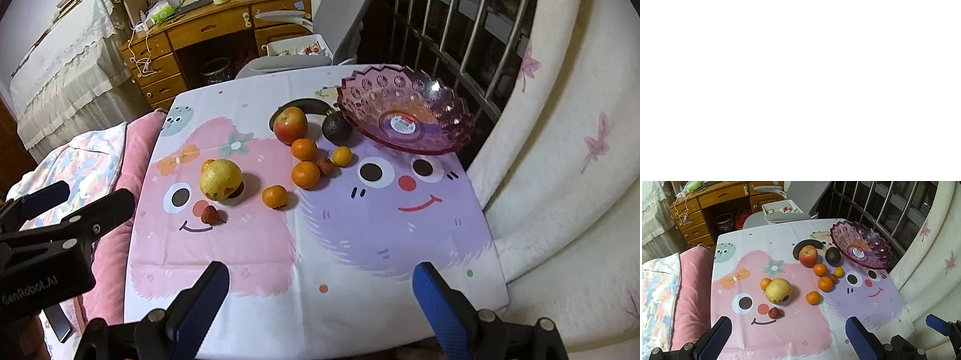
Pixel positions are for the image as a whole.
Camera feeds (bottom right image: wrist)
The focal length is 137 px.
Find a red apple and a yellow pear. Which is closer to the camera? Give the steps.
Red apple: at (808, 256), depth ≈ 42.2 cm
Yellow pear: at (778, 291), depth ≈ 33.9 cm
Compare the depths: 33.9 < 42.2
Answer: yellow pear
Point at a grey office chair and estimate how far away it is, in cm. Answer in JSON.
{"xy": [810, 187], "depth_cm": 68.3}
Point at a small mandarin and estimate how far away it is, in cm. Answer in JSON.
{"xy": [765, 283], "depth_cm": 38.0}
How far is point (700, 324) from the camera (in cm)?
51.4
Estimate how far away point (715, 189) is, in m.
0.896
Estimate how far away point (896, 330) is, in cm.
32.1
